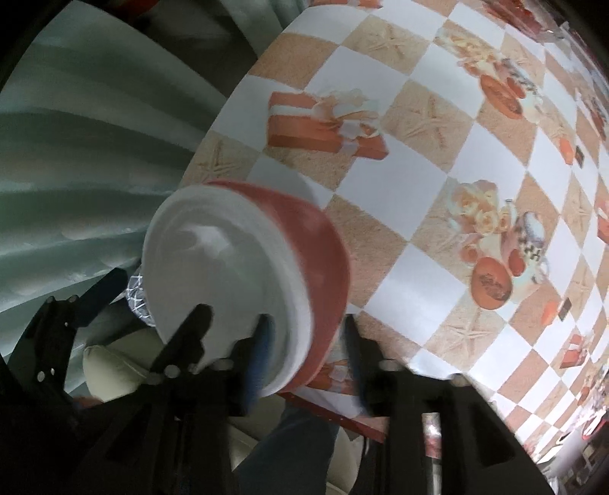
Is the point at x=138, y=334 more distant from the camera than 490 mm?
yes
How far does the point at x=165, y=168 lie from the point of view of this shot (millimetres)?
515 mm
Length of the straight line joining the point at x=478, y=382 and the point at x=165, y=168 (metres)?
0.756 m
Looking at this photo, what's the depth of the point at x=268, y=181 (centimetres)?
17.5 cm
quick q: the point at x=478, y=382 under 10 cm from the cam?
no
